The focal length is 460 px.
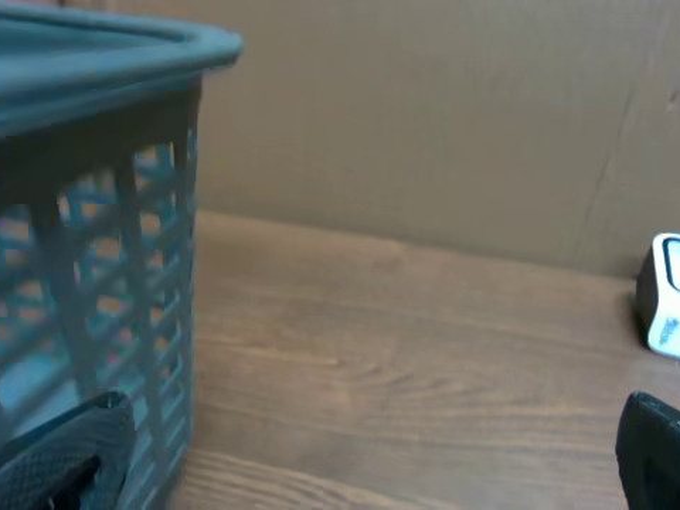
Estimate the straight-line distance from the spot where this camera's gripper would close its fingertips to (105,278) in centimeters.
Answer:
12.5

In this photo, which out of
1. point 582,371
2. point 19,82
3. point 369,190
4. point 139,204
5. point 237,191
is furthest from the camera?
point 237,191

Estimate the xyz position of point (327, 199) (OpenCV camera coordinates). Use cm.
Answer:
(-1.6, -7.8, 65.1)

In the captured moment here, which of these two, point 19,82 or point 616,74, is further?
point 616,74

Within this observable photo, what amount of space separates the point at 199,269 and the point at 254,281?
0.07 meters

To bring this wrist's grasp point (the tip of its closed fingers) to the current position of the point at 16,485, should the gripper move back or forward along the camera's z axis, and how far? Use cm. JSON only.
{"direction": "back", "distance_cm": 3.0}

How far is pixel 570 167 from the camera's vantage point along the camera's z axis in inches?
21.53

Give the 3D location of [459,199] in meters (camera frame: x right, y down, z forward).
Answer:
(0.159, -0.074, 0.601)

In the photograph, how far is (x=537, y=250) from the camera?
60.4 cm

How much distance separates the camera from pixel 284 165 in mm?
645

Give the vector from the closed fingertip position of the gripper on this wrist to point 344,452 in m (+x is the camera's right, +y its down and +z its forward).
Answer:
(-0.001, 0.115, 0.251)

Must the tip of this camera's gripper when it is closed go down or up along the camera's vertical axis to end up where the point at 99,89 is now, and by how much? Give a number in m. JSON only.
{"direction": "up", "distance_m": 0.080}

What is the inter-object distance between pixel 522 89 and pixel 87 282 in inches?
20.00

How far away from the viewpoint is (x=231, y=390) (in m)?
0.40

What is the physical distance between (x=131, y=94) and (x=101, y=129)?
0.67 inches

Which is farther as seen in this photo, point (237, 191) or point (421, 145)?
point (237, 191)

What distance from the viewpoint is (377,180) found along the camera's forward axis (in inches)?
24.40

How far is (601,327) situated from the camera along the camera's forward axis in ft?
1.61

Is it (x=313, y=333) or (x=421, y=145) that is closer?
(x=313, y=333)

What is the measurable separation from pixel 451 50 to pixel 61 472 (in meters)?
0.55

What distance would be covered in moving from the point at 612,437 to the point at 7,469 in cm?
42.3

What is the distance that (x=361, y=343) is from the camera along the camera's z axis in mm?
455

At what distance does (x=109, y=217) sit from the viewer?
168mm

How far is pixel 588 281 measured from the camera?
0.58 m

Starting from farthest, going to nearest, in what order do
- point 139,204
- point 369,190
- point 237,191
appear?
point 237,191
point 369,190
point 139,204

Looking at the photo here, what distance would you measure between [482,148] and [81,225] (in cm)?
50.0

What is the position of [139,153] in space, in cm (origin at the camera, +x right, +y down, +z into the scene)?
(-7.5, -3.8, 17.7)
